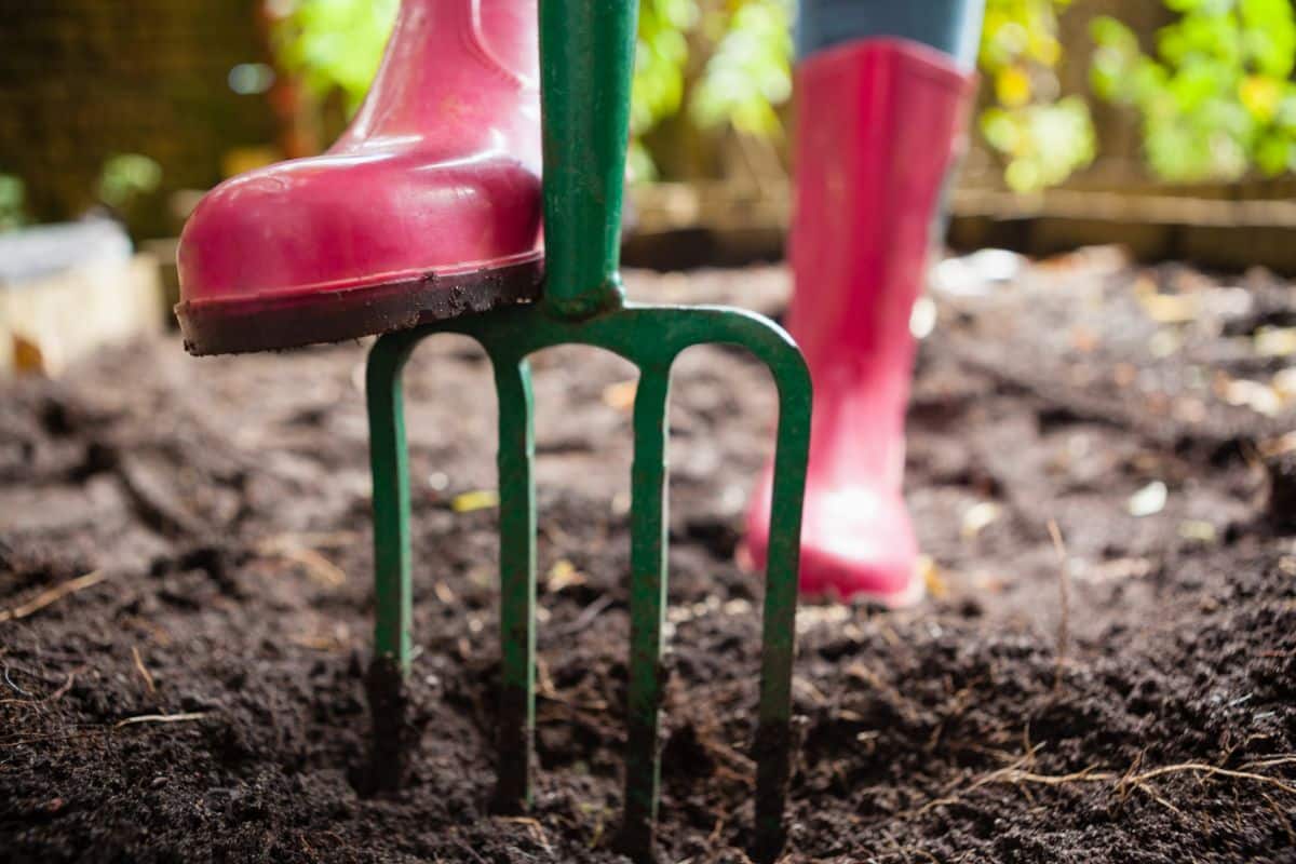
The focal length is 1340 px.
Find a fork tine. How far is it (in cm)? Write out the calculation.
Pixel: (516, 582)
Endpoints: (516, 361), (516, 811)
Size in the image = 811 - 361 = 450 px
Real size ~ 22.7 cm
Depth = focal length * real size / size in the image = 1340 * 22.7 / 450 = 67.6 cm
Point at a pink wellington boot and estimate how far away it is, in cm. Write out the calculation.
Pixel: (863, 299)
Endpoints: (844, 595), (879, 39)
Size in the image = sqrt((879 - 844)**2 + (595 - 39)**2) = 557 px
Real size ~ 37.6 cm
Depth = focal length * real size / size in the image = 1340 * 37.6 / 557 = 90.5 cm
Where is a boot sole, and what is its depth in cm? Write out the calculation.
Pixel: (354, 310)
Endpoints: (183, 333), (540, 281)
Size in the image = sqrt((540 - 183)**2 + (333 - 281)**2) = 361 px
Real size ~ 15.3 cm
Depth = focal length * real size / size in the image = 1340 * 15.3 / 361 = 56.8 cm
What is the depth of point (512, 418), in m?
0.666
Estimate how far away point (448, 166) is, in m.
0.606
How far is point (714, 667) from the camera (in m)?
0.778
